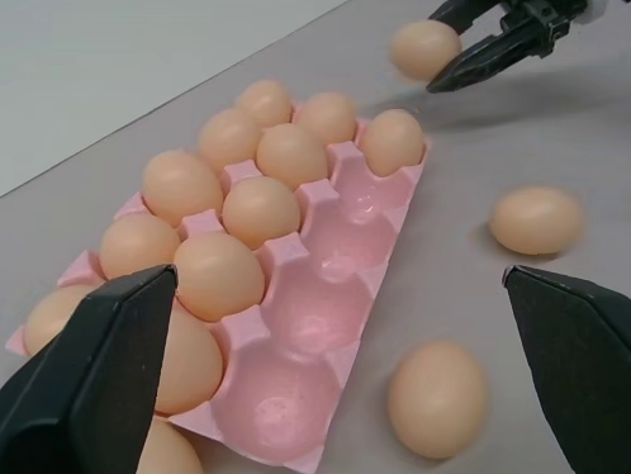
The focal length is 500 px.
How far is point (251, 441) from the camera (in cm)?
18.9
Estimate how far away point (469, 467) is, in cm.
19.3
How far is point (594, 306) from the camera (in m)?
0.077
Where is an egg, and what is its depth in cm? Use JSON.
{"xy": [439, 387], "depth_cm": 18.5}
